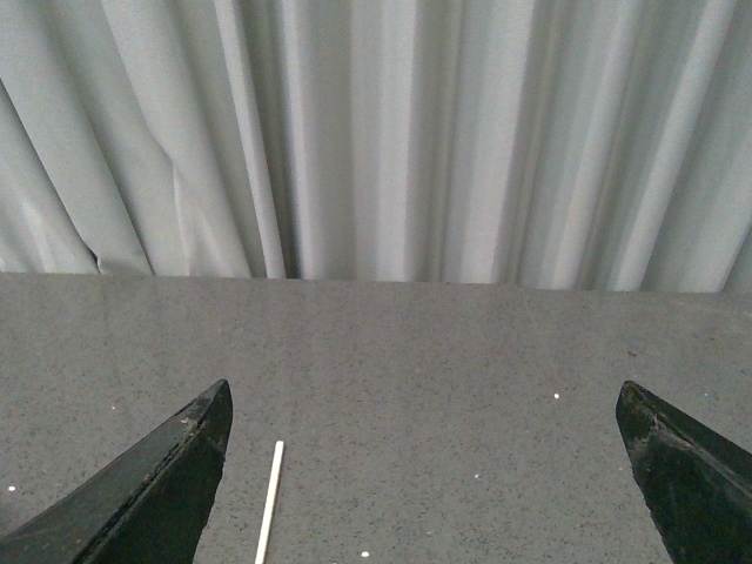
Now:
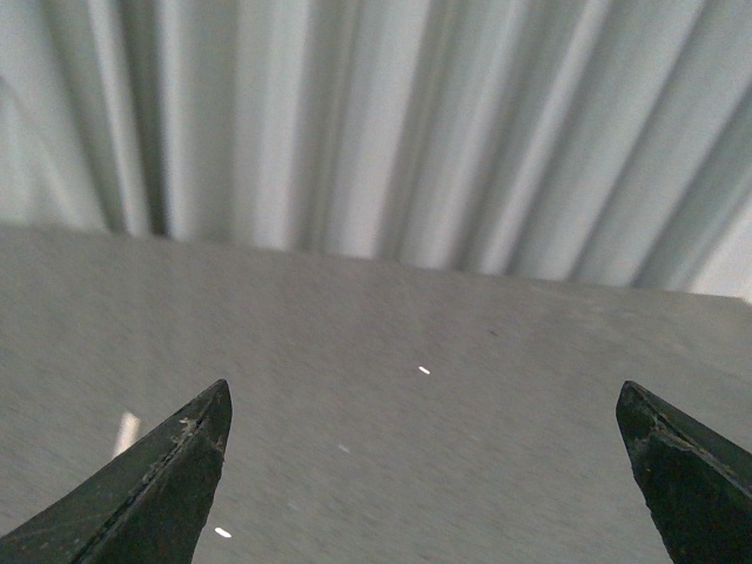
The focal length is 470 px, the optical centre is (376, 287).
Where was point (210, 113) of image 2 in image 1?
[332, 162]
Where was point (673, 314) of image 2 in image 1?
out of view
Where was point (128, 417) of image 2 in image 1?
[277, 443]
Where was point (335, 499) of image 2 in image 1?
[471, 528]
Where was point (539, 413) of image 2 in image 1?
hidden
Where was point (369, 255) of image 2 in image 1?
[490, 281]
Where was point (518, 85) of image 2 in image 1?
[637, 89]
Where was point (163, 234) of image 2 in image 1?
[297, 275]
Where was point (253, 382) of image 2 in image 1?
[384, 410]
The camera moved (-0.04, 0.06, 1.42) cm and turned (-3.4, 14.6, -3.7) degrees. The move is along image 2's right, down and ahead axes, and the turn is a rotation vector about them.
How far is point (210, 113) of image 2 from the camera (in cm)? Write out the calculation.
In image 1: (332, 162)
Lens distortion: small
Without the rotation = (332, 162) rotated by (3.4, -14.6, 3.7) degrees = (213, 116)
Disparity in x = 213 - 210 = 3 px, too small to triangulate
Depth by eye ≈ 58.5 cm
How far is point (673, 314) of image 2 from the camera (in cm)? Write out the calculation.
In image 1: out of view, so can't triangulate
Depth by eye ≈ 75.0 cm
